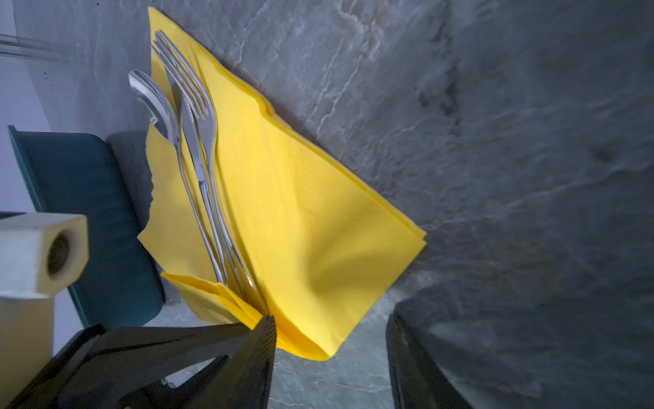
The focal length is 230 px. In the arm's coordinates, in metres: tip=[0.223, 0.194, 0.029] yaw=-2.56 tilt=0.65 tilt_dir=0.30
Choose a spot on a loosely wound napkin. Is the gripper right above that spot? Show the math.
Loosely wound napkin: at (328, 244)
Spot straight below the gripper: (345, 307)
Gap right in the image: about -0.008 m
Gap up in the image: about 0.028 m
Image right, in the arm's axes = (cos(yaw), sin(yaw)) = (cos(-2.56), sin(-2.56)) = (-0.836, -0.549)
Image up, in the arm's axes = (-sin(yaw), cos(yaw)) = (0.549, -0.836)
Move = gap right * image right + gap up * image up = -0.008 * (-0.836, -0.549) + 0.028 * (0.549, -0.836) = (0.022, -0.019) m
Goal = tip + move = (0.223, 0.194) + (0.022, -0.019) = (0.245, 0.175) m
Length of the move = sqrt(0.022^2 + (-0.019)^2) = 0.029 m
Lined up (within 0.02 m)? 0.029 >= 0.02, so no
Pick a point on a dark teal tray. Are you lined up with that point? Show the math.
Dark teal tray: at (69, 169)
Spot straight below the gripper: (345, 307)
Gap right in the image: about -0.300 m
Gap up in the image: about 0.033 m
Image right, in the arm's axes = (cos(yaw), sin(yaw)) = (cos(-2.56), sin(-2.56)) = (-0.836, -0.549)
Image up, in the arm's axes = (-sin(yaw), cos(yaw)) = (0.549, -0.836)
Move = gap right * image right + gap up * image up = -0.300 * (-0.836, -0.549) + 0.033 * (0.549, -0.836) = (0.269, 0.137) m
Goal = tip + move = (0.223, 0.194) + (0.269, 0.137) = (0.492, 0.331) m
Length of the move = sqrt(0.269^2 + 0.137^2) = 0.302 m
Lined up (within 0.02 m)? 0.302 >= 0.02, so no
